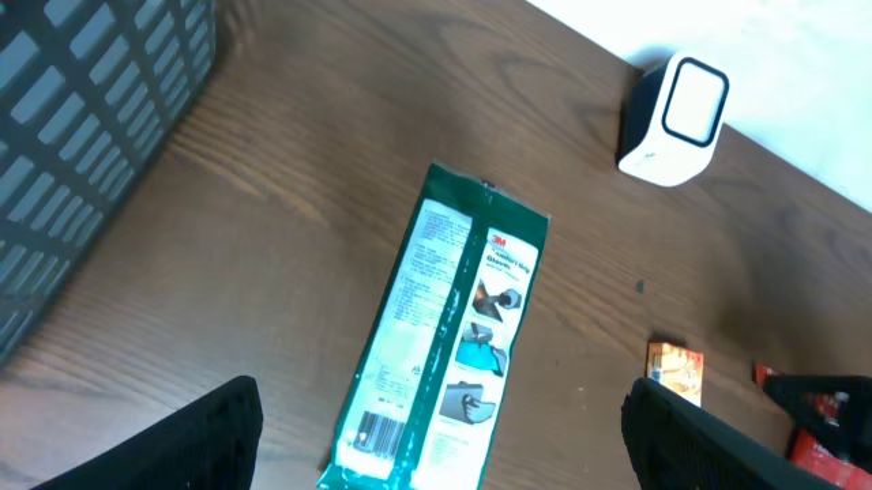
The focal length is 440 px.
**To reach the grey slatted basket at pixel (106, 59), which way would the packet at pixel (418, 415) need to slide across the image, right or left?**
left

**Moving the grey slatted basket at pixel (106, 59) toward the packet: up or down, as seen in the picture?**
down

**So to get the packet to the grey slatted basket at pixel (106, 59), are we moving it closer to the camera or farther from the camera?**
closer

